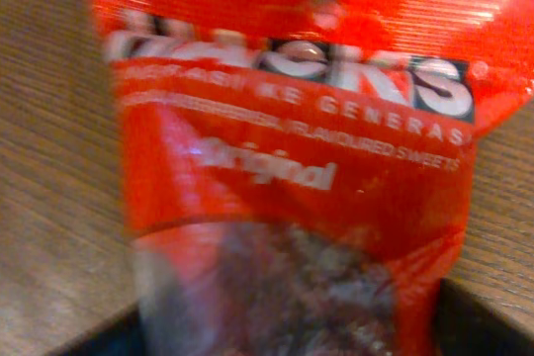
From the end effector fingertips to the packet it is 55 millimetres.
